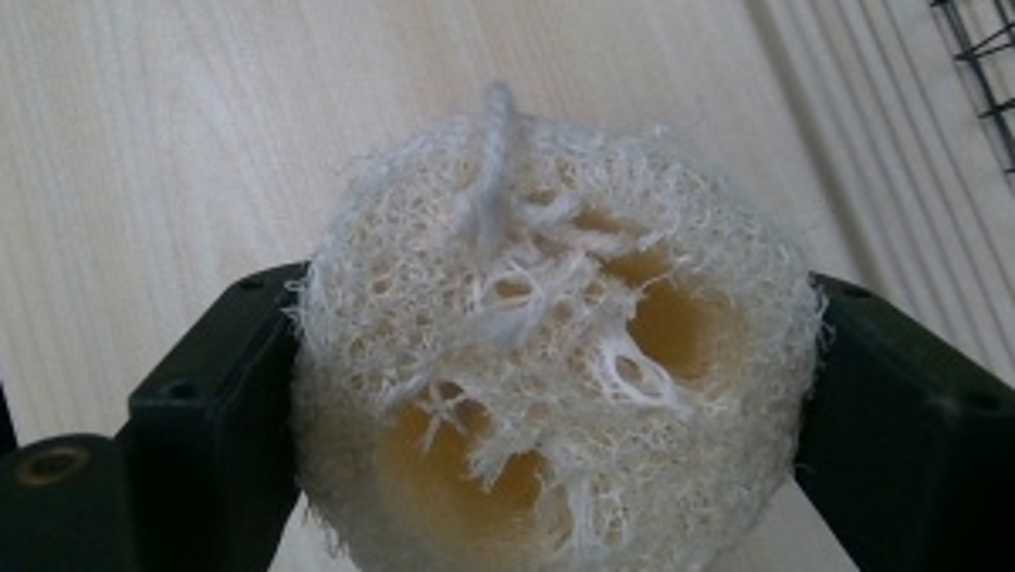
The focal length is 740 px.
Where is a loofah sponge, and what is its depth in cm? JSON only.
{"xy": [556, 316], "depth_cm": 6.9}
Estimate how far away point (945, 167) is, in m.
0.16
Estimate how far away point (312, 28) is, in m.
0.18
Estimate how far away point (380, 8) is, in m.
0.18
